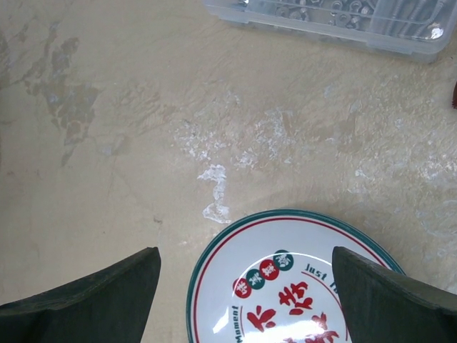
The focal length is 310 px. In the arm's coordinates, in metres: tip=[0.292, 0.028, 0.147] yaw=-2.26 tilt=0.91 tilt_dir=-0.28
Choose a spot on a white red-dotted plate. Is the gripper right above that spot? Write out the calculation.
White red-dotted plate: pixel (262, 300)
Spot straight below the gripper: (308, 229)
Offset right in the picture: about -0.047 m
Offset up in the picture: about -0.065 m
Picture right, in the arm's axes = (cos(yaw), sin(yaw)) = (cos(-2.26), sin(-2.26)) = (-0.636, -0.772)
Picture up, in the arm's axes = (-sin(yaw), cos(yaw)) = (0.772, -0.636)
Move = offset right * picture right + offset up * picture up = -0.047 * (-0.636, -0.772) + (-0.065) * (0.772, -0.636) = (-0.020, 0.078) m
Goal = tip + move = (0.292, 0.028) + (-0.020, 0.078) = (0.272, 0.106) m
Length of the move = sqrt((-0.020)^2 + 0.078^2) = 0.081 m
Lined up (within 0.02 m)? 0.081 >= 0.02, so no
